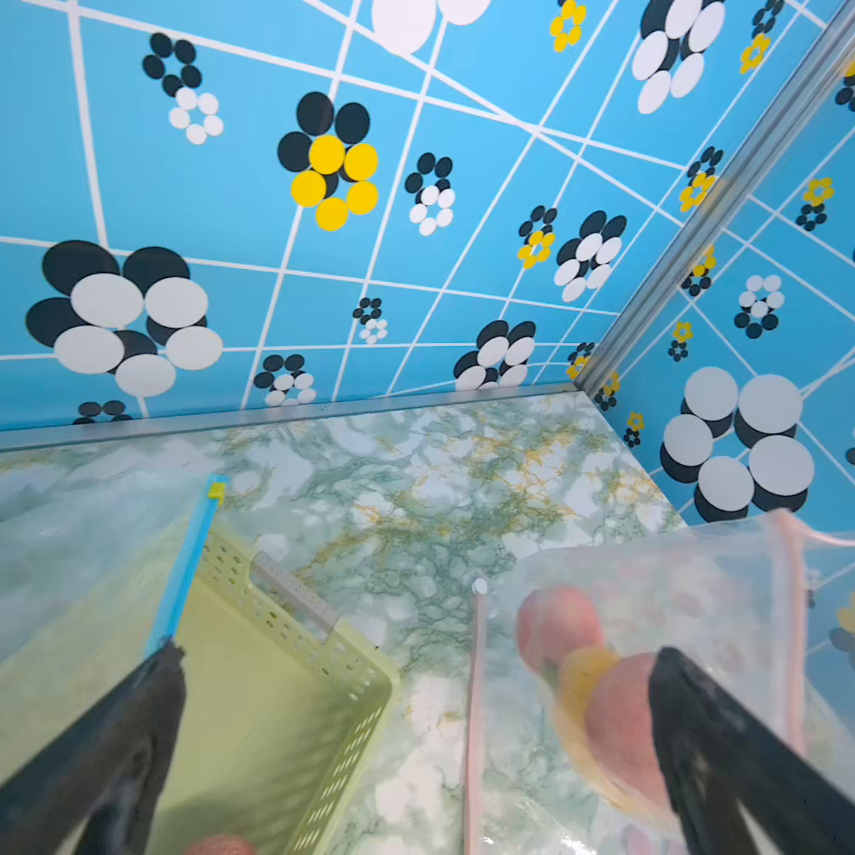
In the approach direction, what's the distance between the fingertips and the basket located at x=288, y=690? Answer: 7.6 in
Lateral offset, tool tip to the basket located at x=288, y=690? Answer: left: 3.9 in
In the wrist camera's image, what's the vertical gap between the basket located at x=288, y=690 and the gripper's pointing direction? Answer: down: 11.6 in
